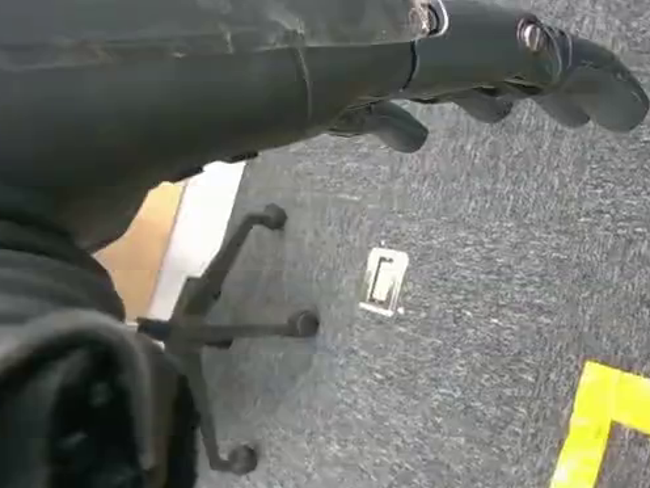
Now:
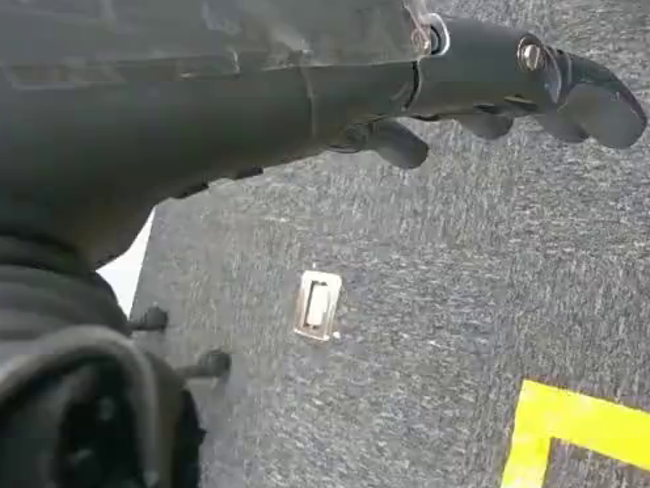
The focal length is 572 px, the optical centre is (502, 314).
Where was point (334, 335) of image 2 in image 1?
[399, 310]
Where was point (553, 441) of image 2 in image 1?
[613, 425]
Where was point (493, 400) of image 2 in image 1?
[553, 381]
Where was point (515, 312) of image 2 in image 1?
[581, 293]
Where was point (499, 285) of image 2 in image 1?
[566, 264]
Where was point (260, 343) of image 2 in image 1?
[326, 316]
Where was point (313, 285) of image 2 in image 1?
[381, 261]
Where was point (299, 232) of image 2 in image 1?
[370, 210]
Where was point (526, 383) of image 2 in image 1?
[588, 365]
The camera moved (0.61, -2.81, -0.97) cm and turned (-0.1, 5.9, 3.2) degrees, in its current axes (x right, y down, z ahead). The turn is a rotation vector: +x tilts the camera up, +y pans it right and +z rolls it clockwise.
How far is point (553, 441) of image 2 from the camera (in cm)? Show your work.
In image 1: (613, 425)
Lens distortion: small
With the camera's turn undone = (613, 425) rotated by (0.1, -5.9, -3.2) degrees = (559, 418)
Disparity in y = 418 - 441 = -23 px
Pixels from centre = 418 - 314 = 104 px
Depth = (focal length * move down - pixels from centre * move ahead) / disparity = (572 * (-2.81) - 104 * (-0.97)) / (-23) = (-1607.32 - (-100.88)) / (-23) = -1506.44 / (-23) = 65.5 cm
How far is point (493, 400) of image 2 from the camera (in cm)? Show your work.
In image 1: (553, 381)
Lens distortion: small
With the camera's turn undone = (553, 381) rotated by (0.1, -5.9, -3.2) degrees = (498, 378)
Disparity in y = 378 - 400 = -22 px
Pixels from centre = 378 - 314 = 64 px
Depth = (focal length * move down - pixels from centre * move ahead) / disparity = (572 * (-2.81) - 64 * (-0.97)) / (-22) = (-1607.32 - (-62.08)) / (-22) = -1545.24 / (-22) = 70.2 cm
